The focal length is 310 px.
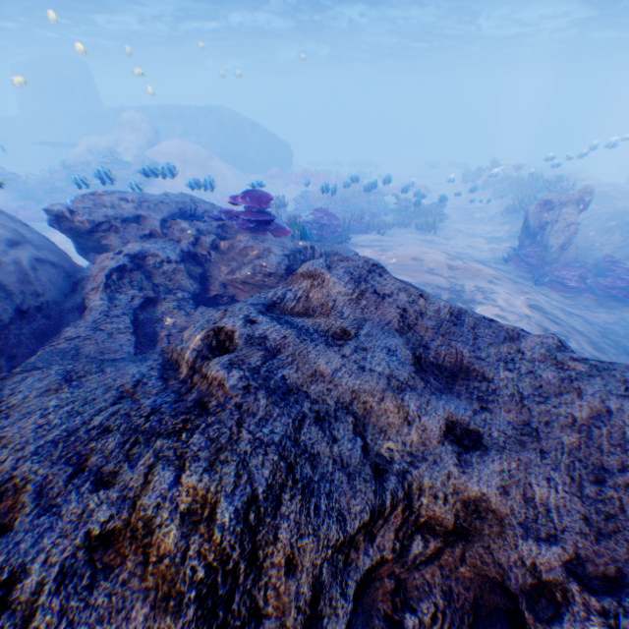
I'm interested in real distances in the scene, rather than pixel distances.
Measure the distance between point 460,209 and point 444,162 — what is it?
3202cm

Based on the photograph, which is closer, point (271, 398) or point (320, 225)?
point (271, 398)

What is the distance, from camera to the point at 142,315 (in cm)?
416

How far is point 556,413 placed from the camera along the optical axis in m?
1.91

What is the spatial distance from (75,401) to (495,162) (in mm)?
29618

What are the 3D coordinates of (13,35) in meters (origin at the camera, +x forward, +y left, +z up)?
(31.17, 29.86, 27.62)

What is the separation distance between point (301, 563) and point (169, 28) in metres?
41.1

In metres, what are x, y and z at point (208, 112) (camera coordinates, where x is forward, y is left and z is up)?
(30.11, 10.11, 19.34)

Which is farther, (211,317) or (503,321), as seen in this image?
(503,321)

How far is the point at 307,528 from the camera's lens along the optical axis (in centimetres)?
126

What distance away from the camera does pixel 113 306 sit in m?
3.99

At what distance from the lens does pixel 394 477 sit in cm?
163

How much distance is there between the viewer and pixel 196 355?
202 centimetres

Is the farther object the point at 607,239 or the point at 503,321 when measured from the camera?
the point at 607,239

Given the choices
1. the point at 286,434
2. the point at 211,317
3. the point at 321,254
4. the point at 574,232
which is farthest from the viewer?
the point at 574,232

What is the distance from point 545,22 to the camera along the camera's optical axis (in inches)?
1096

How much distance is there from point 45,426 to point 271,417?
1103mm

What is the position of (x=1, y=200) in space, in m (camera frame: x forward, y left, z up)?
(20.81, 20.71, 7.58)

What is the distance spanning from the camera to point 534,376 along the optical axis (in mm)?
2146

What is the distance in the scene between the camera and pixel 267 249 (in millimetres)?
5066

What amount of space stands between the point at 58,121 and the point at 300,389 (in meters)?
45.0

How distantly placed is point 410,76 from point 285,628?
241 ft

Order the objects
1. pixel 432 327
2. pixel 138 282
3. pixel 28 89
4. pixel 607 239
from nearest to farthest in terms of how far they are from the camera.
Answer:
pixel 432 327, pixel 138 282, pixel 607 239, pixel 28 89
